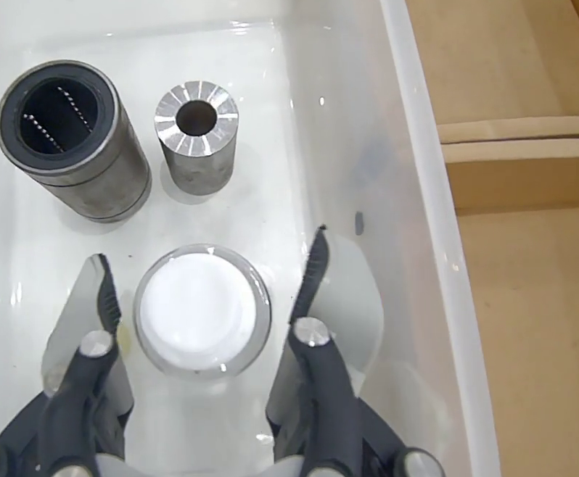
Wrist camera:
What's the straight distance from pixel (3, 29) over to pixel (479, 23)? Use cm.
About 30.9 cm.
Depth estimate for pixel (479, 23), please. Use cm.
It's about 25.5 cm away.
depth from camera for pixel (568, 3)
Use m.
Maybe 0.274 m.
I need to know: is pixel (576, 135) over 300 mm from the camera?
No
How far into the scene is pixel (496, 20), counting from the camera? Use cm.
Looks like 25.8 cm.
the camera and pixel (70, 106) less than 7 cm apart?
No
